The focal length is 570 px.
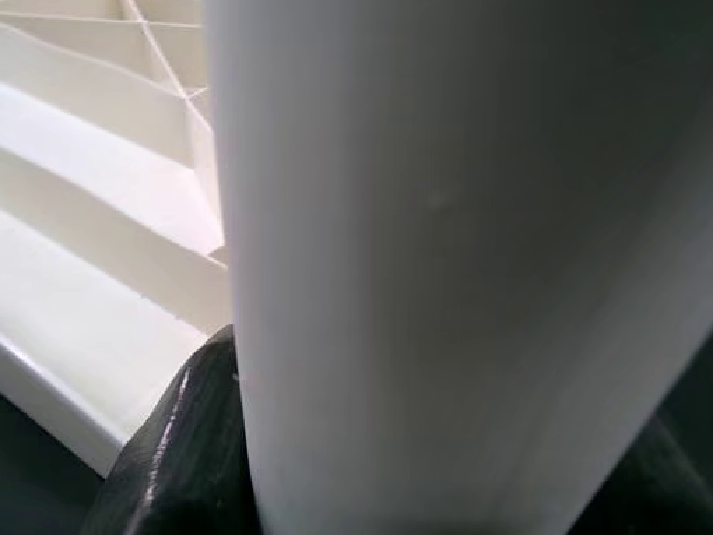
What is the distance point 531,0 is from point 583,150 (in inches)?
0.47

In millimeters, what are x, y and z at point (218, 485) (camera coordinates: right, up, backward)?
(-14, -22, -56)

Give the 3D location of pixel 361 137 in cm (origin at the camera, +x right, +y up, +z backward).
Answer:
(0.0, 1.0, -4.6)

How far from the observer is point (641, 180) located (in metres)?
0.05

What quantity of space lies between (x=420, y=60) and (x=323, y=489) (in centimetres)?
4.0

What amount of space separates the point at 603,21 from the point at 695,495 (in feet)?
0.16

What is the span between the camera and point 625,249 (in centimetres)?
5.1

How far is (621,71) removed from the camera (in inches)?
1.66

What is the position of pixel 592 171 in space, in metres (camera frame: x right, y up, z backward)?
(0.019, 0.008, -0.046)

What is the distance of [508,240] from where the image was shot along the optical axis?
0.05m

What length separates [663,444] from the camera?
6.3cm

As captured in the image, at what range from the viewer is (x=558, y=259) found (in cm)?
5.0

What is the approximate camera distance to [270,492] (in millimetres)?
60

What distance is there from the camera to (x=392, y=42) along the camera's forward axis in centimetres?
4.2

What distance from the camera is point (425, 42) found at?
0.137 feet
